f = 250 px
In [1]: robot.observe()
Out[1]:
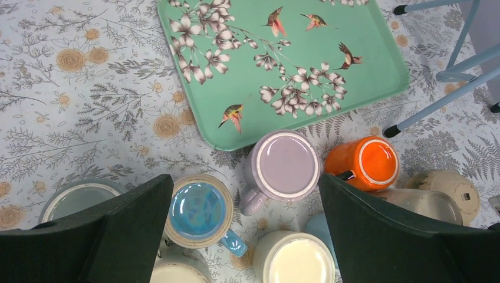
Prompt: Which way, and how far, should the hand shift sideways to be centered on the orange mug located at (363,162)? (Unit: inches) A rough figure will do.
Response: Right: 7 in.

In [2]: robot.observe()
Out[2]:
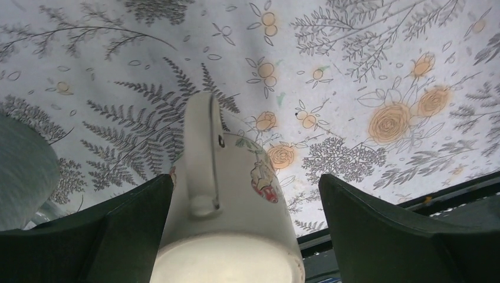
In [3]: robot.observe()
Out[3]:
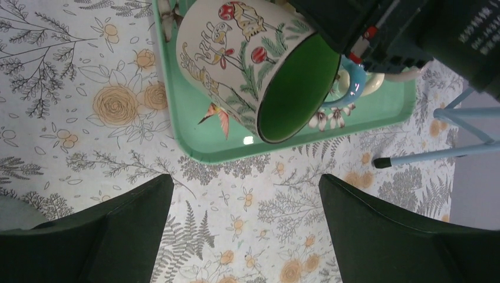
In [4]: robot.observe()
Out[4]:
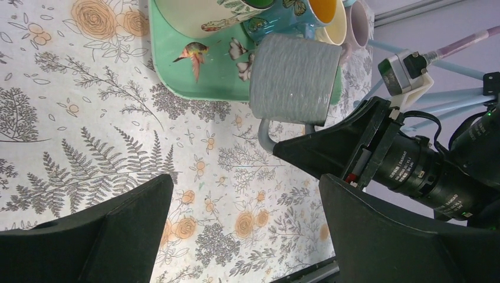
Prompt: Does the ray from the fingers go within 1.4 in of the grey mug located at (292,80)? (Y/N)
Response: N.

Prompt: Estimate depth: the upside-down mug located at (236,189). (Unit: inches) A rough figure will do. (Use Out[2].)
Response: 6 in.

